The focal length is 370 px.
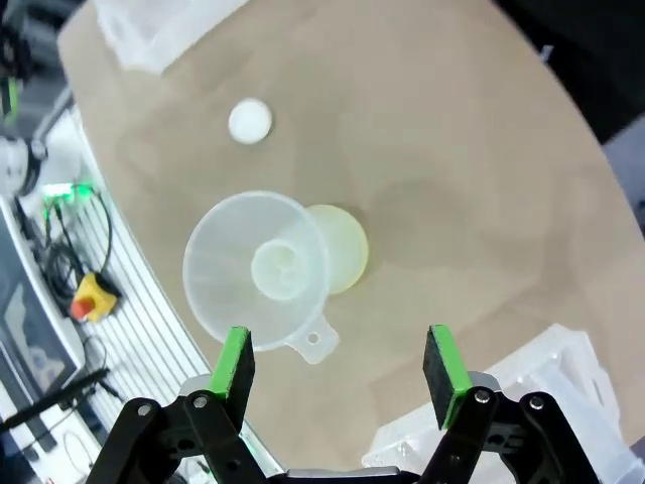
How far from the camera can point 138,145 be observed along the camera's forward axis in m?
0.478

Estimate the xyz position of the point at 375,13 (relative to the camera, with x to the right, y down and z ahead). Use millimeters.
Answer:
(63, -288, 389)

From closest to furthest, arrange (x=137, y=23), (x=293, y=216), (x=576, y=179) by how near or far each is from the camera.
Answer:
(x=293, y=216) → (x=576, y=179) → (x=137, y=23)

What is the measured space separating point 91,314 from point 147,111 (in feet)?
1.379

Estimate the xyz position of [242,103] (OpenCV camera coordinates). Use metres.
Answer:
(-0.103, -0.178, 0.428)

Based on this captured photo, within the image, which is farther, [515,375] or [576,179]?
[576,179]

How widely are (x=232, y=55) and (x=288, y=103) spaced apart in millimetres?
113

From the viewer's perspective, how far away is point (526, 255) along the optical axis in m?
0.381

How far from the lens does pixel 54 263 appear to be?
2.293 ft

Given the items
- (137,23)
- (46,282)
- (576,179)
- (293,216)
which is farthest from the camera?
(46,282)

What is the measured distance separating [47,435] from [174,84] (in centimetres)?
104.0

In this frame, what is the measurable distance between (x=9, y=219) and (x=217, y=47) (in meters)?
0.725

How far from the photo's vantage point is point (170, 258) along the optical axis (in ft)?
1.571

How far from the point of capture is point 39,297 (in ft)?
2.199

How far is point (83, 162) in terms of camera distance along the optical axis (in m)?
0.667

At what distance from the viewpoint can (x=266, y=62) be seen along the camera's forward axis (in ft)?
1.392

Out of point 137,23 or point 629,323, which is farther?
point 137,23

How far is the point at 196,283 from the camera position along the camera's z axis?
0.767 ft

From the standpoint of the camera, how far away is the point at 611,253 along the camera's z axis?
355 millimetres

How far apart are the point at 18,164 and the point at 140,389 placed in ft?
1.752

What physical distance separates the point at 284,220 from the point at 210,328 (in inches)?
3.38

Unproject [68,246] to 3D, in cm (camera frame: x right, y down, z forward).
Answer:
(-57.5, 0.3, 68.0)

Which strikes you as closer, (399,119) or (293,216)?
(293,216)
